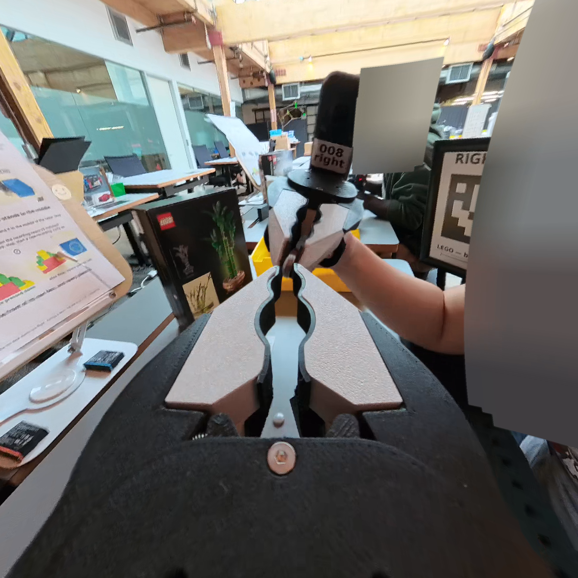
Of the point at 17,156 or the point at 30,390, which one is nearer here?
the point at 17,156

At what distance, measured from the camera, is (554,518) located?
0.763 feet

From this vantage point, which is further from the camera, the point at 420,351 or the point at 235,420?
the point at 420,351

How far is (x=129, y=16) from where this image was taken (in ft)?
14.933

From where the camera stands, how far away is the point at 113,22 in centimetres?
426.5

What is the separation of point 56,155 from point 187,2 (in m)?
5.122

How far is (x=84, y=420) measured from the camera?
0.366m

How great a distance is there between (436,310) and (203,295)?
0.428 meters

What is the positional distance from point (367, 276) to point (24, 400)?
0.585 meters

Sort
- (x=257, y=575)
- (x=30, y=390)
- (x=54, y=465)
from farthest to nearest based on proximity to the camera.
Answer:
(x=30, y=390), (x=54, y=465), (x=257, y=575)

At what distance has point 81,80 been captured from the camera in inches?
153.03

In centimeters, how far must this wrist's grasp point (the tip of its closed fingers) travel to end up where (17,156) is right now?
46.3

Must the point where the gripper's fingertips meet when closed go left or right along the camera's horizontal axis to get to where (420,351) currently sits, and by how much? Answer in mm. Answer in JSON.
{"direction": "right", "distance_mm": 230}

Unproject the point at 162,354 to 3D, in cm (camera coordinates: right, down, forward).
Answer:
(-4.1, 2.1, 7.9)

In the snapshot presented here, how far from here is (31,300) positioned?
0.323 metres

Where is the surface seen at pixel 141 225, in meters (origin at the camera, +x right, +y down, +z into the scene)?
(-0.248, -0.107, 0.407)

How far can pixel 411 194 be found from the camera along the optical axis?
912 millimetres

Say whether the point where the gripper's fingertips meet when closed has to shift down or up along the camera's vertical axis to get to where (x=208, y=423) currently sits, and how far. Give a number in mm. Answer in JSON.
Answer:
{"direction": "down", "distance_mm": 48}

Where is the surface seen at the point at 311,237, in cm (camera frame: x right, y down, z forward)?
(1.6, -3.7, 17.6)

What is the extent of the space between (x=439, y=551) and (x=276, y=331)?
0.477m

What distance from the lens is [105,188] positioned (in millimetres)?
1873

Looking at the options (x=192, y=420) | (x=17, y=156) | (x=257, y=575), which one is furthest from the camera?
(x=17, y=156)

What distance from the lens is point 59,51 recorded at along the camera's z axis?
3.573 m

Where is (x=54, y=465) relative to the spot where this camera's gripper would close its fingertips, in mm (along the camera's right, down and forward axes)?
(-305, 244, 162)

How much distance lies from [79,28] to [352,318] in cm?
635.6

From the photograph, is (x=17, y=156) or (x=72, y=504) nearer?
(x=72, y=504)

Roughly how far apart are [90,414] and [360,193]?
1122 mm
